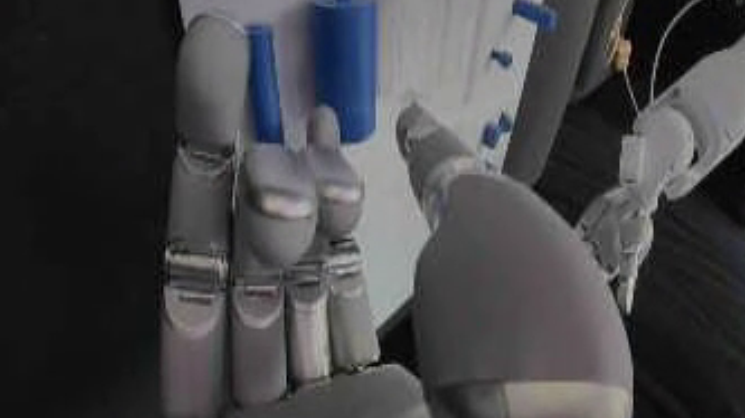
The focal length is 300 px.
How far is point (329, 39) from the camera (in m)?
0.126
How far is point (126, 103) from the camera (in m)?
0.099
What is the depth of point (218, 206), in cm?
7.9
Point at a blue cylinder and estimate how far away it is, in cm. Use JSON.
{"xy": [343, 19], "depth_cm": 12.0}
